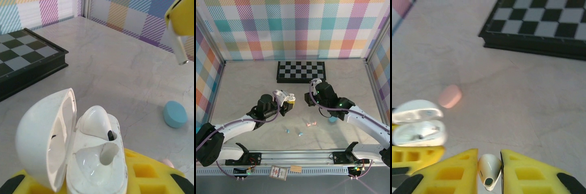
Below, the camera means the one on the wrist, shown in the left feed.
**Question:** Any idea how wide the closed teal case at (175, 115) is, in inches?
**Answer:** 1.8 in.

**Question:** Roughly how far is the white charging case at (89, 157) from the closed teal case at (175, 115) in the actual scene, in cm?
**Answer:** 30.8 cm.

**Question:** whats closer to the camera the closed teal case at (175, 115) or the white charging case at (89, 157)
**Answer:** The white charging case.

